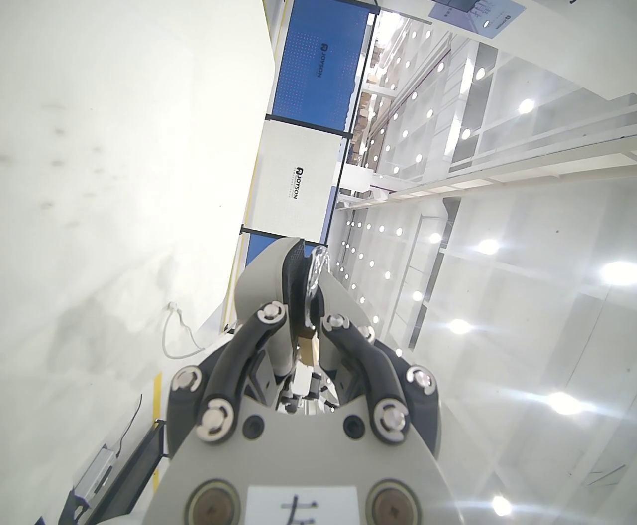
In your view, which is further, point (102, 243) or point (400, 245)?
point (400, 245)

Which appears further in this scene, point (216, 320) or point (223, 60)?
point (216, 320)

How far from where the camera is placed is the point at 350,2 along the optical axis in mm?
2433

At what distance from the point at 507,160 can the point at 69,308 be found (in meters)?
6.571

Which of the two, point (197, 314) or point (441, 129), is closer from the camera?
point (197, 314)

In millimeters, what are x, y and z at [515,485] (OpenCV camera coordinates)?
(4495, 4867, 4576)

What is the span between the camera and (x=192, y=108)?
0.247 m

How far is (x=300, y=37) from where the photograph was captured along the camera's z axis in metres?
2.547

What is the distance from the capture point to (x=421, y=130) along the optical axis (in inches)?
275.62

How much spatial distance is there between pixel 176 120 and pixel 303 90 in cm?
310.3

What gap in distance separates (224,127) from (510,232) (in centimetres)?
644.2

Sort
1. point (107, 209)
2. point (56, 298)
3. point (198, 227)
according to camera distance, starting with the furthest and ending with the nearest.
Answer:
point (198, 227) > point (107, 209) > point (56, 298)

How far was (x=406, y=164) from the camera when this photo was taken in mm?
7670

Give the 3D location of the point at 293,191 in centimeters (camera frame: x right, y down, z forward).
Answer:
(-19.9, -91.2, 304.0)

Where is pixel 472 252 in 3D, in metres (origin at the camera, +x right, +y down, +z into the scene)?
(4.044, -0.253, 5.810)

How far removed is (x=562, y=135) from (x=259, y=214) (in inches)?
208.38

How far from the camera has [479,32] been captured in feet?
7.871

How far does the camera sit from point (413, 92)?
729.0 cm

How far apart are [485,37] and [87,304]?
4.106 meters

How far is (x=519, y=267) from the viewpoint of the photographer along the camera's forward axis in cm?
477.3

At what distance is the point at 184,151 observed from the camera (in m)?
0.257

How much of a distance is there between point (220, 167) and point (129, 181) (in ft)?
0.655

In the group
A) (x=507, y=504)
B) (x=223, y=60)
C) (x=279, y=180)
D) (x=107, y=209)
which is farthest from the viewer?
(x=507, y=504)
